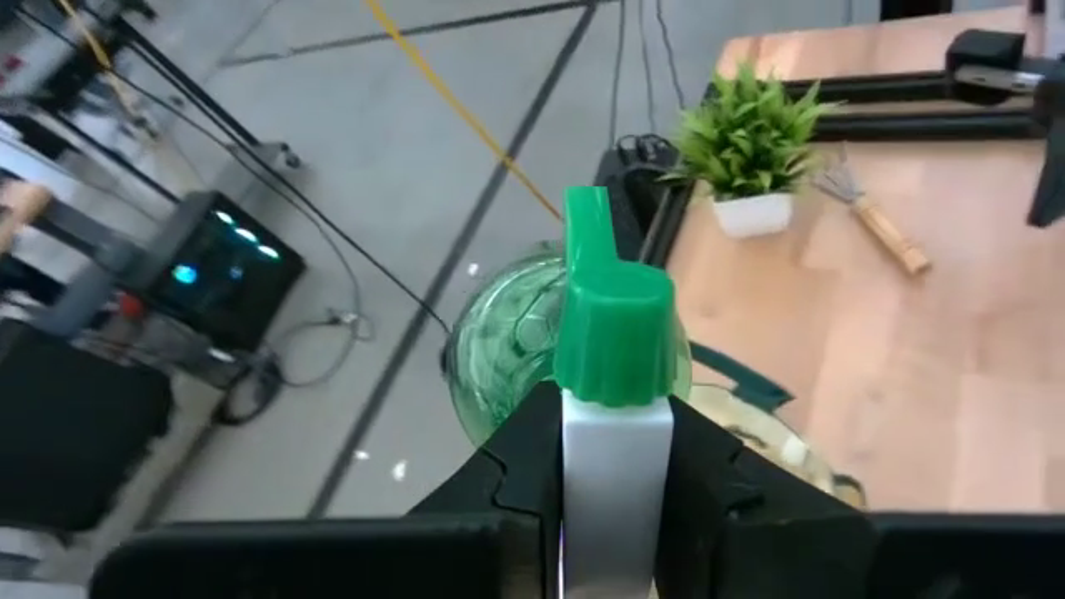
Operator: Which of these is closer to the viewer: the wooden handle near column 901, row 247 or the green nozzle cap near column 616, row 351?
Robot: the green nozzle cap
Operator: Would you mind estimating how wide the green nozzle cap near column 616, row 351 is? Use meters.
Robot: 0.016 m
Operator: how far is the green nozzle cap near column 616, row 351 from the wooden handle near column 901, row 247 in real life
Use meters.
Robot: 0.485 m
